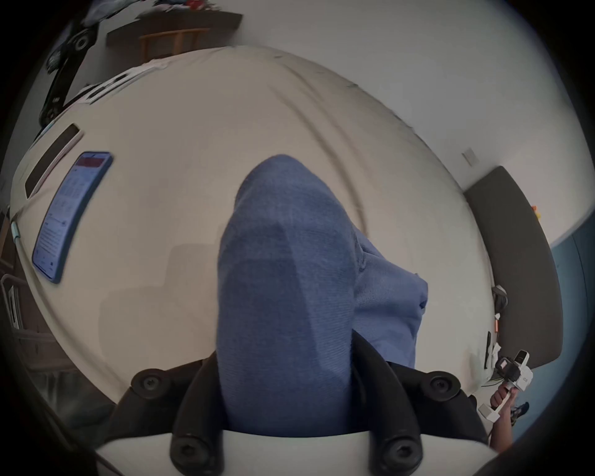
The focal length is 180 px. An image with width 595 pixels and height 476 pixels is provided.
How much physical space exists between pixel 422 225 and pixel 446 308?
7.31 inches

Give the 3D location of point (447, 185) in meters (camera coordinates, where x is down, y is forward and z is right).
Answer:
(-0.287, 0.698, 0.811)

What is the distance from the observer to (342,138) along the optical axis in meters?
0.328

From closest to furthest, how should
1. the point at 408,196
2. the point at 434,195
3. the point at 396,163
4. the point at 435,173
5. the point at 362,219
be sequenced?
the point at 362,219 < the point at 408,196 < the point at 396,163 < the point at 434,195 < the point at 435,173

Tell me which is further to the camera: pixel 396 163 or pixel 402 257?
pixel 396 163

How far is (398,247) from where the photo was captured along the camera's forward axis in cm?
24.7

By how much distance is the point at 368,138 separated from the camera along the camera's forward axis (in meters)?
0.401

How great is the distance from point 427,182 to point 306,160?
1.646 feet

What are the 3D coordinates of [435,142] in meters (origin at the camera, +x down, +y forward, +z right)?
(-0.719, 0.917, 1.025)

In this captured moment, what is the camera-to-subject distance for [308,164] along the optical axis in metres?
0.239

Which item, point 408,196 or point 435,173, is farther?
point 435,173

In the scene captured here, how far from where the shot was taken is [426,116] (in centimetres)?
80.6

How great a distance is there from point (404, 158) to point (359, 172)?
341 mm

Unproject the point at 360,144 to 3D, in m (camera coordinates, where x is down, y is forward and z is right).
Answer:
(-0.217, 0.354, 0.145)

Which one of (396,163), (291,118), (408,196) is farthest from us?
(396,163)

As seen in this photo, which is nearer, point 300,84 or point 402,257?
point 402,257

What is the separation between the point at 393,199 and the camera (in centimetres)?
30.3

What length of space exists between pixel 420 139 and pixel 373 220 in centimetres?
121.0

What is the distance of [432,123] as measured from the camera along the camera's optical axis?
822 mm

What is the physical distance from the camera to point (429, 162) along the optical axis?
2.275 feet

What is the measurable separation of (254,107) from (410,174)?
0.440m

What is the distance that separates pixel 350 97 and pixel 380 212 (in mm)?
651

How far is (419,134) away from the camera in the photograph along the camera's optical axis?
935mm
